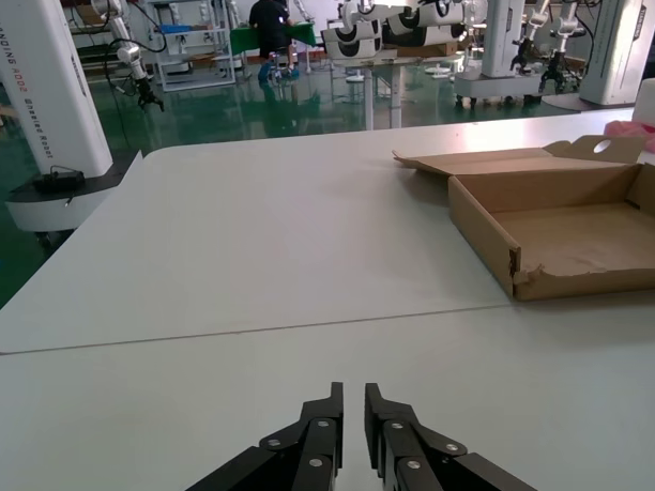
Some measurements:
more distant: the surface at (262, 246) or the surface at (298, 34)	surface at (298, 34)
viewer distance to the surface at (435, 210) (centimetres)	53.5
range to the surface at (564, 413) (centimetres)	27.3
the surface at (620, 281) depth (from camera) (centimetres)	34.9
